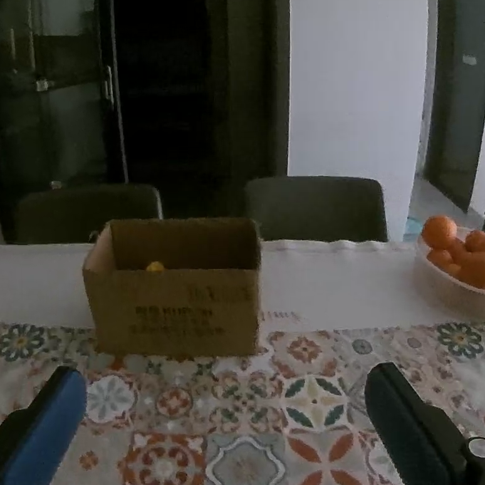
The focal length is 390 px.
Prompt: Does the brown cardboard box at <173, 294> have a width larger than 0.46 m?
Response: No.

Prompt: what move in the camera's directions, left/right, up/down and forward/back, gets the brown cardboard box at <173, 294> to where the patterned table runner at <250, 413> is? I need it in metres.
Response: Right: 0.097 m; down: 0.148 m; back: 0.030 m.

